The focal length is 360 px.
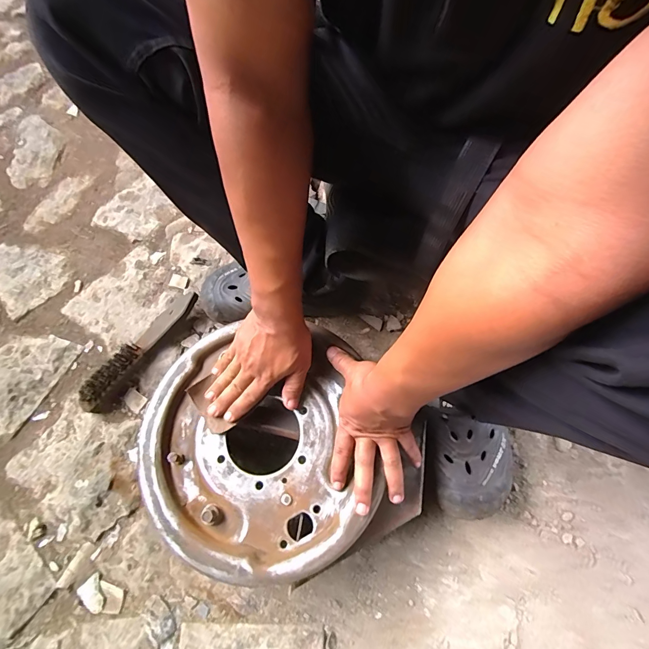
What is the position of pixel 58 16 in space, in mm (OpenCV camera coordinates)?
(-197, -228, 270)

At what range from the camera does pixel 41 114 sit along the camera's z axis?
0.80 meters

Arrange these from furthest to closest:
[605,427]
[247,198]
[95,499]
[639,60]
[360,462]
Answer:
[95,499], [360,462], [247,198], [605,427], [639,60]

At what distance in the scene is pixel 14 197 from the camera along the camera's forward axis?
72.9 cm

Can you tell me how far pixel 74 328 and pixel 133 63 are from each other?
0.47 metres

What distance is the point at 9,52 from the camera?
86.8 centimetres

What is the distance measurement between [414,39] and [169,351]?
1.702ft

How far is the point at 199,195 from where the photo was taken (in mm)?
406

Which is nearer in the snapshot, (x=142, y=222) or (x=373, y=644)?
(x=373, y=644)

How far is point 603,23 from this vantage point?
15.1 centimetres

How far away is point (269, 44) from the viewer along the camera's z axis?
0.773 ft

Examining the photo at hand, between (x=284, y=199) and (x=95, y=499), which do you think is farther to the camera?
(x=95, y=499)

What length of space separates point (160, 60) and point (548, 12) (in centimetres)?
27.4

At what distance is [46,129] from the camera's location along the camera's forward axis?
2.564 feet

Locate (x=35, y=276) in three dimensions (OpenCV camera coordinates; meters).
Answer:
(-0.516, -0.085, 0.652)

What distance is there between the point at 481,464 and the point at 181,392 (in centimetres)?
38.7

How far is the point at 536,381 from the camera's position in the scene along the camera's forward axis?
0.23 meters

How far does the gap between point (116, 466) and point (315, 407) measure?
31.1 cm

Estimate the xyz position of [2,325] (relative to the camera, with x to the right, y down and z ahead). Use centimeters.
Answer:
(-54.2, 0.1, 61.3)

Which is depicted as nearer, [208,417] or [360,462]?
[360,462]

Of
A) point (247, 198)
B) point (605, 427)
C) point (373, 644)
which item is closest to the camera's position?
point (605, 427)

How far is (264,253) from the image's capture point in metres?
0.35

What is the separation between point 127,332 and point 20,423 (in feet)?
0.66
